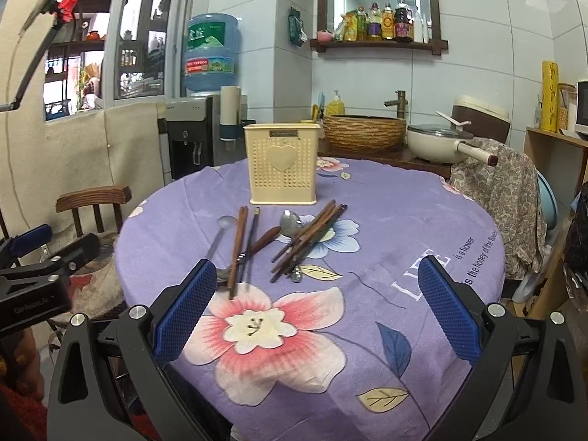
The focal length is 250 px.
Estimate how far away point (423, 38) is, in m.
1.04
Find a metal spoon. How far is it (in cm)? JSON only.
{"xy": [226, 221], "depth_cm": 41.1}
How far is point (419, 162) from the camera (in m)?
0.89
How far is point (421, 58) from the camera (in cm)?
113.9
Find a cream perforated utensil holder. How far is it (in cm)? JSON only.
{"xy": [282, 153], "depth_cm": 46.2}
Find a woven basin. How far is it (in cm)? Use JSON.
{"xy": [346, 132], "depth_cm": 99.8}
